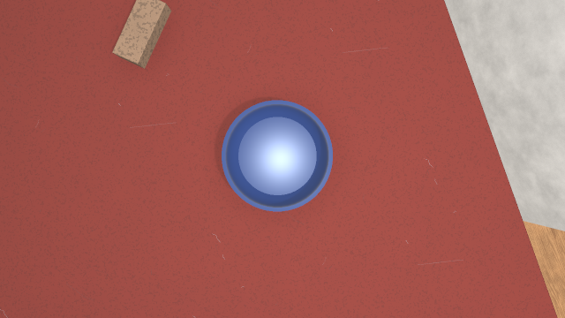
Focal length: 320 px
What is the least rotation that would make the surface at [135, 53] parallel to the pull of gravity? 89°
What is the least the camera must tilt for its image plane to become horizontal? 0°
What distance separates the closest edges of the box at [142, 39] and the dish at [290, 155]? 14 centimeters
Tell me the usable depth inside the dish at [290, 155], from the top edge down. 2 centimeters
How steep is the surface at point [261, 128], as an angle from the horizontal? 0°
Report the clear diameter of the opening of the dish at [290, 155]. 13 centimeters
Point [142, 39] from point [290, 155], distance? 24 centimeters
